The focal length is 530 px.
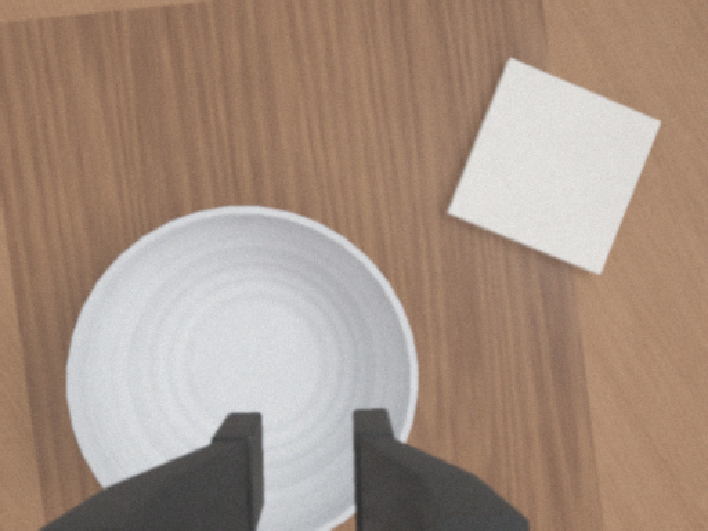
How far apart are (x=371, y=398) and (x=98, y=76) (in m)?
0.214

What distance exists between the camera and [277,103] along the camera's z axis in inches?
10.94

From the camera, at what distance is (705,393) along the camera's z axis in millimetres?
290

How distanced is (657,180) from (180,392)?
0.275 m

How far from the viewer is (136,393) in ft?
0.856

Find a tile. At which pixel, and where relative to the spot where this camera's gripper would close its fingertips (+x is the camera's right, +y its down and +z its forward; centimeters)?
(553, 166), offset (11.6, -10.3, 13.3)

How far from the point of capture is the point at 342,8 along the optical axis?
0.279m

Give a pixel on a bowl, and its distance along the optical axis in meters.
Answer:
(242, 347), 0.275 meters

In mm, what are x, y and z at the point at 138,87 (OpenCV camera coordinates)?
(-111, -91, 275)

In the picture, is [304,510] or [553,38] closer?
[304,510]

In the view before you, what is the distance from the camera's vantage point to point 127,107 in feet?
0.902

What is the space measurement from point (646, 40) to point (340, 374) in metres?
0.240

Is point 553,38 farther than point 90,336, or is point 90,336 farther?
point 553,38

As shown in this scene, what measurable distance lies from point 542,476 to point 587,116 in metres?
0.191

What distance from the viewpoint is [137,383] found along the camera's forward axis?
0.262 m

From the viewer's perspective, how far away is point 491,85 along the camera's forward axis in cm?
28.2

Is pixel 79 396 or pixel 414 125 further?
pixel 414 125

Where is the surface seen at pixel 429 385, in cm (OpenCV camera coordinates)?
(4.0, 6.3, 28.3)

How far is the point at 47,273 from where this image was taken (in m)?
0.274
